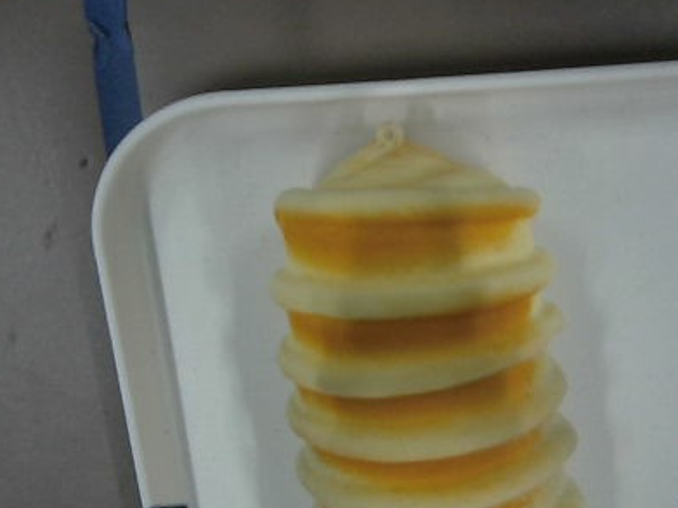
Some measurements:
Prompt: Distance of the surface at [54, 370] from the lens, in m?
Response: 0.221

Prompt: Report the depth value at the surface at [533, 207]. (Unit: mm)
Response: 172

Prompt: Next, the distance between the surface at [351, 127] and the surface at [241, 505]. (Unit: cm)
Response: 11.3

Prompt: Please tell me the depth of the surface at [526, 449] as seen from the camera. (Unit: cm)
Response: 18.0

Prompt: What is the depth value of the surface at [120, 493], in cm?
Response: 23.3

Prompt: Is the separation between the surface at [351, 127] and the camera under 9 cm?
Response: No

